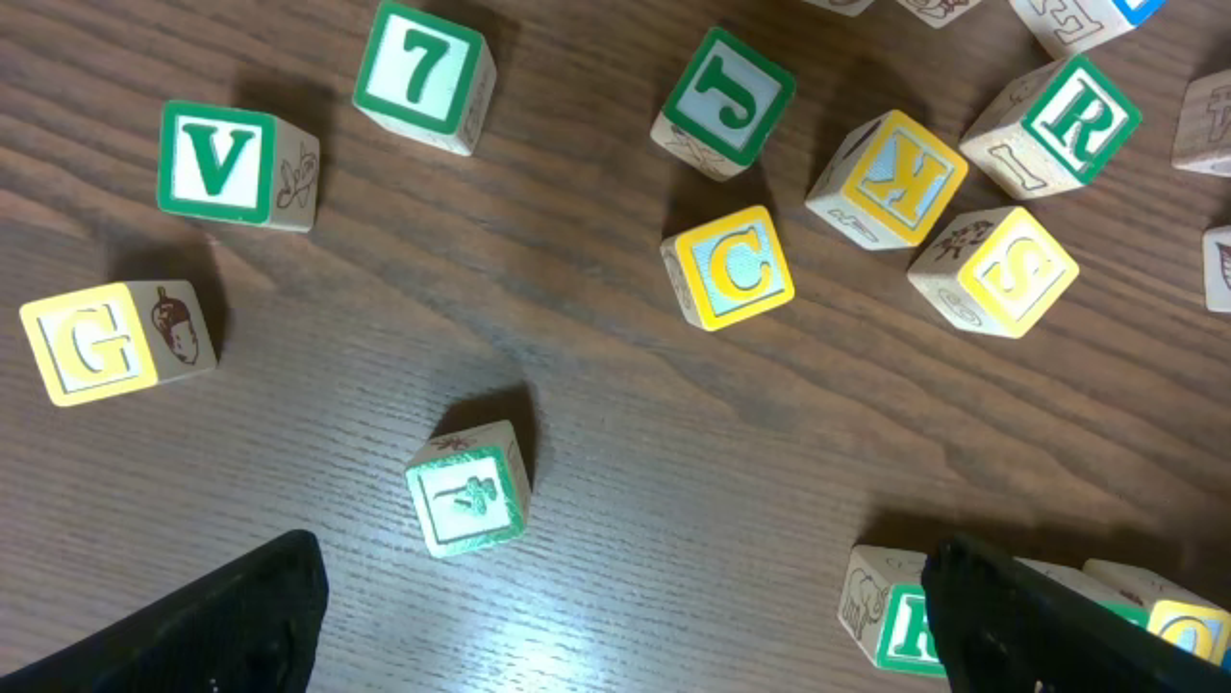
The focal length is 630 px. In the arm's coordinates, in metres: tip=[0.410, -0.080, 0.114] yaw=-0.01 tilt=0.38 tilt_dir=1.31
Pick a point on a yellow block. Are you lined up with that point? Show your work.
Yellow block: at (83, 324)
Where the gripper would land: (581, 413)
Error right in the image ~ -0.140 m
Error up in the image ~ 0.032 m
Image right, in the arm's axes = (cos(yaw), sin(yaw)) = (cos(-0.01), sin(-0.01)) = (1.000, -0.010)
Image up, in the arm's axes = (-sin(yaw), cos(yaw)) = (0.010, 1.000)
Move = error right * image right + error up * image up = -0.140 * (1.000, -0.010) + 0.032 * (0.010, 1.000) = (-0.140, 0.033) m
New position = tip + move = (0.410, -0.080) + (-0.140, 0.033) = (0.270, -0.047) m
Length of the move = sqrt((-0.140)**2 + 0.033**2) = 0.144 m
Lined up (within 0.02 m)? 0.144 >= 0.02, so no
